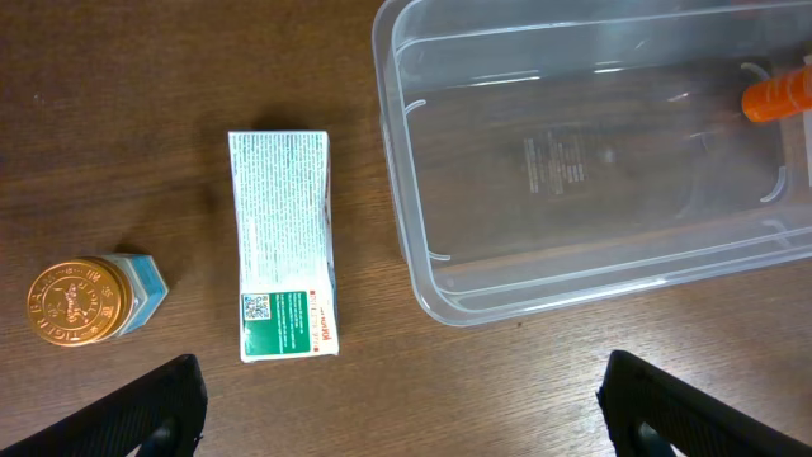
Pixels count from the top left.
From where this photo was taken, how far away is the white-and-green carton? [inches] No need to be exact. Format: JSON
=> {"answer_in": 8}
How much is the width of the white-and-green carton? [inches] No need to be exact. Format: JSON
=> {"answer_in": 2}
How far does the gold lid near x=80, y=293 lie from the point of view of this shot? [inches] No need to be exact. Format: JSON
=> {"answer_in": 7}
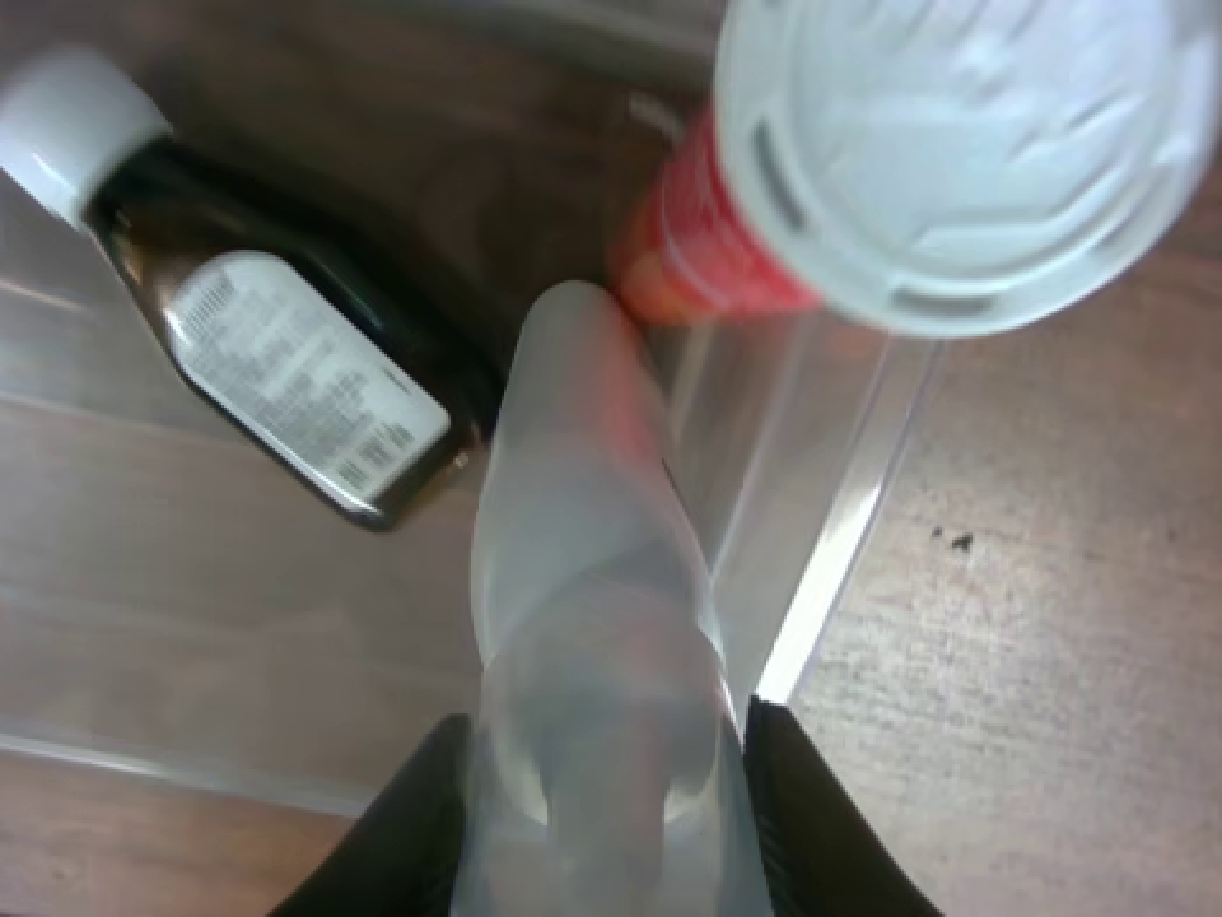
From where this photo was taken, how far away is the dark bottle? [inches] No need to be exact. Format: JSON
=> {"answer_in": 7}
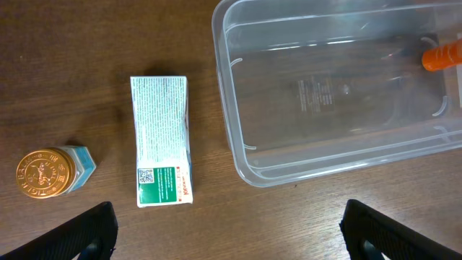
From where this photo was taken, how far away is the gold lid near x=44, y=170? [inches] No need to be exact. Format: JSON
=> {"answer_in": 7}
